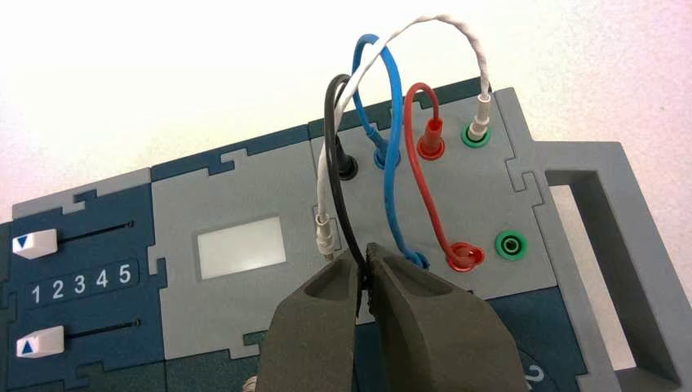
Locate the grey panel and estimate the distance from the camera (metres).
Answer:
[245,196], 0.192 metres

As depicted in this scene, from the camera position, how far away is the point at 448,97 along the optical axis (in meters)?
0.182

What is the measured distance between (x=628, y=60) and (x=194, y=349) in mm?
336

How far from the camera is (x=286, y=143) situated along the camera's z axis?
0.193m

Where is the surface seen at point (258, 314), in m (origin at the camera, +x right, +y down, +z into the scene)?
(-0.044, 0.062, 0.177)

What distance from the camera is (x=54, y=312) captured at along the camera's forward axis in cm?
19.8

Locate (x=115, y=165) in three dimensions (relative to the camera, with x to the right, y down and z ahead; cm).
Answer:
(-19.9, -2.5, 30.0)

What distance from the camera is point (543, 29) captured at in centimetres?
25.4

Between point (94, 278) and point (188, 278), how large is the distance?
0.059m

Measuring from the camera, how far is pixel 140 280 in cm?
19.3

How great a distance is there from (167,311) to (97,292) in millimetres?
46

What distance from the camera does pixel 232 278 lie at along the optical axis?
0.184 metres

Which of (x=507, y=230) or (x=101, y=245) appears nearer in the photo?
(x=507, y=230)

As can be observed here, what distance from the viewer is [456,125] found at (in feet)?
0.584

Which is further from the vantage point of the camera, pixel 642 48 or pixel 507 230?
pixel 642 48

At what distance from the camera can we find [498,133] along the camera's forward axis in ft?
0.570

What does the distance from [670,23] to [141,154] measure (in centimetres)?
41.2

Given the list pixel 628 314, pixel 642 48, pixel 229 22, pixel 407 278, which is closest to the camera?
pixel 407 278
